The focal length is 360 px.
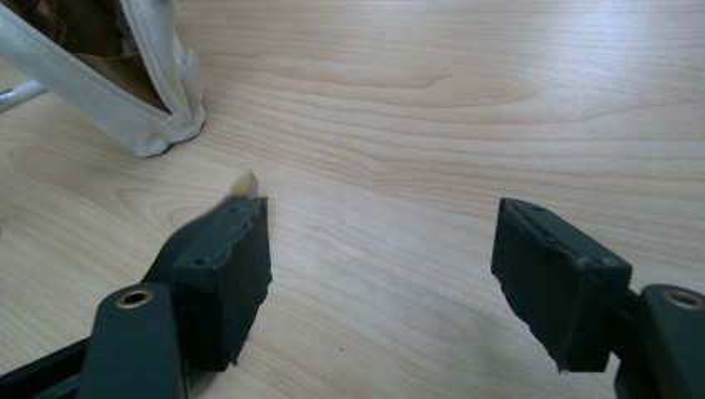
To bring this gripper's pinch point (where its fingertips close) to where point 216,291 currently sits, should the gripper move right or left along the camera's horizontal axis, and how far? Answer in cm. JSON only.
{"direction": "left", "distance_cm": 3.3}

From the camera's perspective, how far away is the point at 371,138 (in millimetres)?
189

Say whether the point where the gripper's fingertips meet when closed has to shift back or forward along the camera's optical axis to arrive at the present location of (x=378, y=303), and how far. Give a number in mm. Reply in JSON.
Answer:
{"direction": "forward", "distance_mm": 28}

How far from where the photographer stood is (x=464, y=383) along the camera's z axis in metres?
0.12

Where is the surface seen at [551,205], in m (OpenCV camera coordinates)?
(0.081, 0.003, 0.146)

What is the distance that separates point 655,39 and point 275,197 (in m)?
0.21

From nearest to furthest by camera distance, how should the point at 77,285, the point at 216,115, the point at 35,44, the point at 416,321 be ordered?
1. the point at 416,321
2. the point at 35,44
3. the point at 77,285
4. the point at 216,115

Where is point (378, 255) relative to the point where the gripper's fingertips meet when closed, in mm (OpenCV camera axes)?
(2, 17, 39)

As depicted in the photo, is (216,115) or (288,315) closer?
(288,315)

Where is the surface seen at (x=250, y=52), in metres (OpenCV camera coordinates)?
(-0.074, -0.107, 0.263)

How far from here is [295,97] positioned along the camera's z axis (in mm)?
222

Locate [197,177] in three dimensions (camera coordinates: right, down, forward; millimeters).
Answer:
(-87, -12, 202)

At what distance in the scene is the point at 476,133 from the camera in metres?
0.17

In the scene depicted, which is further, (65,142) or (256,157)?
(65,142)

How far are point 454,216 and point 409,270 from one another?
0.03 m

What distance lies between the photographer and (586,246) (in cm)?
7.0

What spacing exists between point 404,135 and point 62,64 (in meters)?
0.17

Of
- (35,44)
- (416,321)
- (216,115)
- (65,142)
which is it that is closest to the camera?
(416,321)

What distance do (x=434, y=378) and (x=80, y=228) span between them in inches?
7.92

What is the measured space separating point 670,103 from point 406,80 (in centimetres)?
12.3

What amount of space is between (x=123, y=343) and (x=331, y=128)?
160mm

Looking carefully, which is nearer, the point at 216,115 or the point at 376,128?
the point at 376,128

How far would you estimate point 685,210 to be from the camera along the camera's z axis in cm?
13.3

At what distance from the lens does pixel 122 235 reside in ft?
0.63

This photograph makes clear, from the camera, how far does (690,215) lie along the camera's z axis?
13.2cm

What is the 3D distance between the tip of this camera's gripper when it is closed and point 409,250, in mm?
43

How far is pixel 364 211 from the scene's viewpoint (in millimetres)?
164
